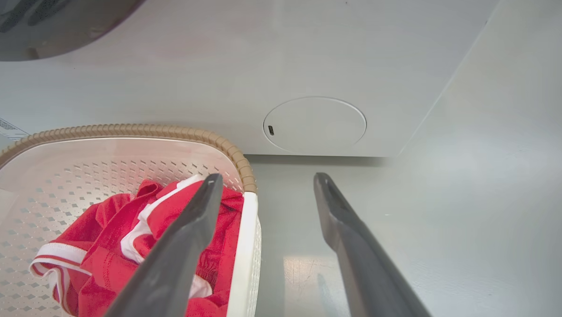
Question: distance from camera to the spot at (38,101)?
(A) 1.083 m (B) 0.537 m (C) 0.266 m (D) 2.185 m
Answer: (C)

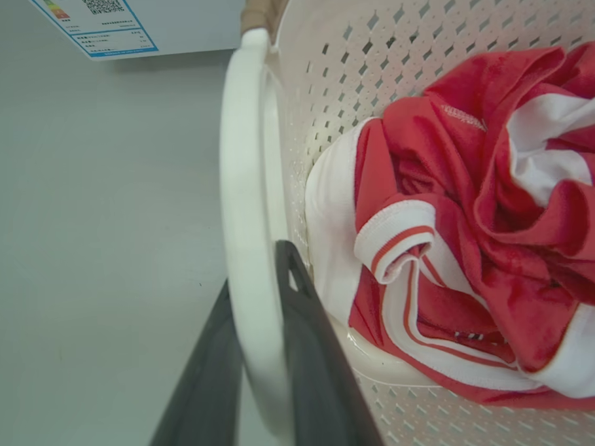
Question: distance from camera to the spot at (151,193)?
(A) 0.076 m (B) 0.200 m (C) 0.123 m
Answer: (B)

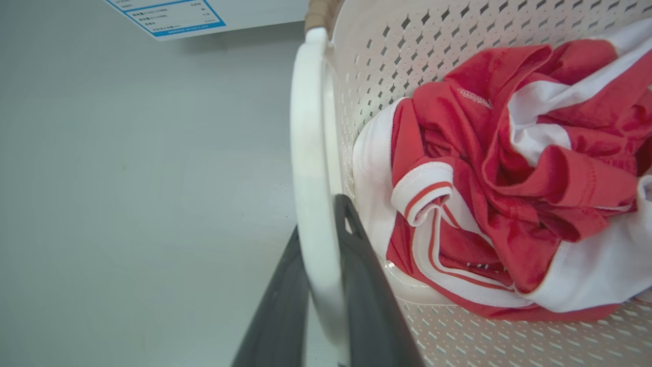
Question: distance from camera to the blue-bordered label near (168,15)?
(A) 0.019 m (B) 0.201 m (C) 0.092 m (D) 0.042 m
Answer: (B)

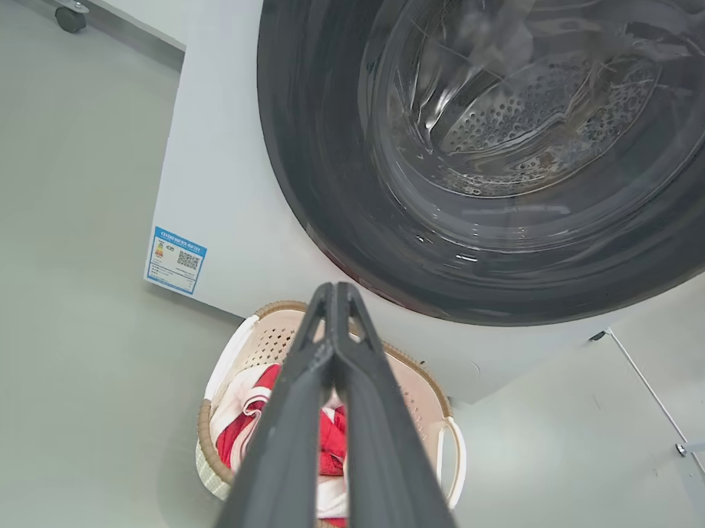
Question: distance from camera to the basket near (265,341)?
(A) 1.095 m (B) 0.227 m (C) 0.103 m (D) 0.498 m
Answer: (D)

